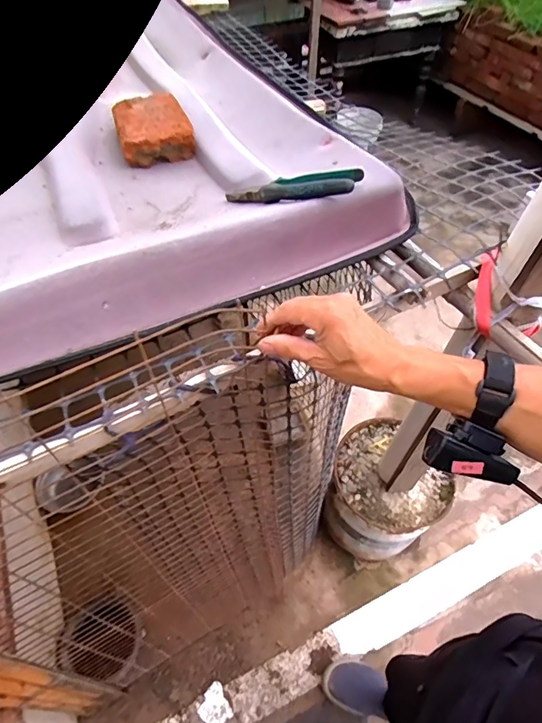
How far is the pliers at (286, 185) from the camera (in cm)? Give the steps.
Edge pixels: (225, 196), (363, 178)
True size across the line of sight ~ 18.1 cm
Size in the image = sqrt((363 - 225)**2 + (196 - 178)**2) = 139 px
Focal length ~ 450 px
Depth = focal length * true size / size in the image = 450 * 18.1 / 139 = 58.6 cm
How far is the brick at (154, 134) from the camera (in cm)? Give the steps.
Edge pixels: (117, 139), (191, 122)
True size across the line of sight ~ 13.0 cm
Size in the image = sqrt((191 - 117)**2 + (139 - 122)**2) = 76 px
Depth = focal length * true size / size in the image = 450 * 13.0 / 76 = 77.0 cm
